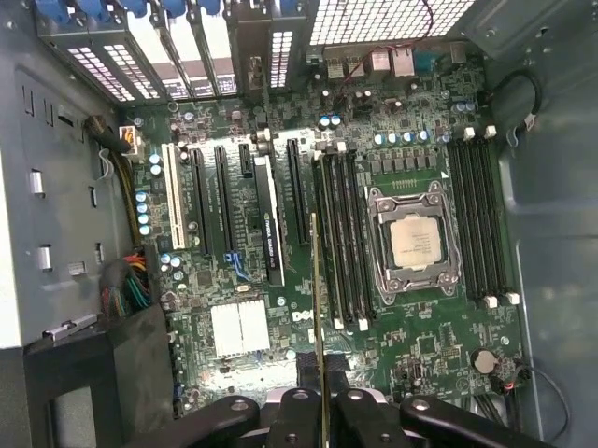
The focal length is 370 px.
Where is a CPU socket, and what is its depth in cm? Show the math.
Pixel: (416, 256)
Endpoints: (406, 195), (420, 289)
Apparent size = sqrt((420 - 406)**2 + (289 - 195)**2) = 95 px
True size ~ 8.3 cm
Depth = focal length * true size / apparent size = 370 * 8.3 / 95 = 32.3 cm
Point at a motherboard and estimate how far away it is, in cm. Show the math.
Pixel: (387, 165)
Endpoints: (160, 269), (503, 221)
Apparent size = sqrt((503 - 160)**2 + (269 - 221)**2) = 346 px
True size ~ 30.4 cm
Depth = focal length * true size / apparent size = 370 * 30.4 / 346 = 32.5 cm
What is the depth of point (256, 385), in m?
0.31
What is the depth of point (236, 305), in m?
0.30
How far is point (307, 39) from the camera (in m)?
0.28
